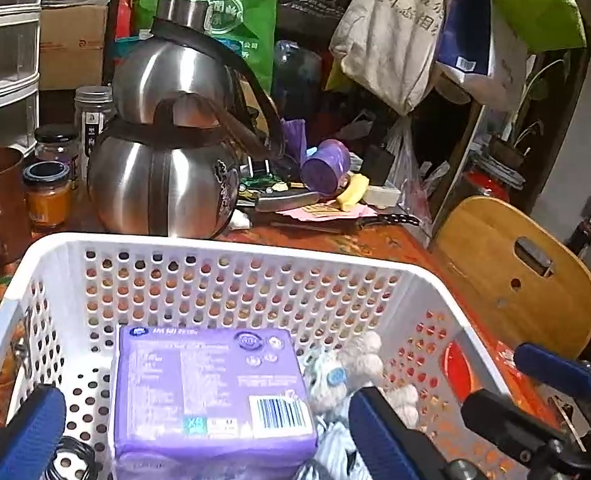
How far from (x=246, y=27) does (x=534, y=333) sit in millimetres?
969

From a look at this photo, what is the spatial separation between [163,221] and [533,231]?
72.5 centimetres

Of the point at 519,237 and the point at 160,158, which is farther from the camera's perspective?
the point at 519,237

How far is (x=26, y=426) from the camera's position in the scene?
7.2 cm

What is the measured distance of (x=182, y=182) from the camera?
343mm

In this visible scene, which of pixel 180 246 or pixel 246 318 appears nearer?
pixel 180 246

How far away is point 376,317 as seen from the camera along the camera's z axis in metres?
0.324

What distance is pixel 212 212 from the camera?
37.3 centimetres

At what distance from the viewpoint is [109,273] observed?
9.43 inches

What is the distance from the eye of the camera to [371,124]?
93.6cm

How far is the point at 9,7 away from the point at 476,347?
1.832 feet

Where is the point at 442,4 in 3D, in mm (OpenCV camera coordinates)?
(328, -478, 643)

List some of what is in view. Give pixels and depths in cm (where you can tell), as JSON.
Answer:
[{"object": "white perforated basket", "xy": [217, 255], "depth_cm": 25.8}, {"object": "black cable", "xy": [76, 469]}, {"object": "purple tissue pack", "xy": [205, 387], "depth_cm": 20.5}, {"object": "plush doll", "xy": [343, 381], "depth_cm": 23.5}, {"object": "basket stand steel kettles", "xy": [167, 180], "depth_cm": 33.7}]

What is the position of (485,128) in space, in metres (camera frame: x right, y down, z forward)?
(1.160, -0.674, 2.050)

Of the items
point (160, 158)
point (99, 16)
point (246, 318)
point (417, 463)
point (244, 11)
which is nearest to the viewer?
point (417, 463)

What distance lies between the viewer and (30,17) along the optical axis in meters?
0.335

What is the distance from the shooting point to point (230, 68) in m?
0.347

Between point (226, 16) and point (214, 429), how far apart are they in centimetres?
95.5
